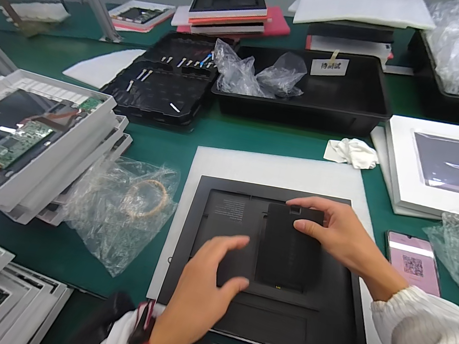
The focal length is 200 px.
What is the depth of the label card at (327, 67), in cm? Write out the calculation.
Edges: (310, 67), (347, 67)
True size ~ 12.0 cm
Size in pixels = 347 - 310 = 37 px
Distance from the camera = focal length * true size / size in pixels = 200 * 12.0 / 37 = 64.9 cm
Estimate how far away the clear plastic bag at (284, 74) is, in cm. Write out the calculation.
Edges: (256, 74), (305, 74)
True size ~ 14.6 cm
Size in pixels = 305 - 256 = 49 px
Distance from the camera = focal length * true size / size in pixels = 200 * 14.6 / 49 = 59.6 cm
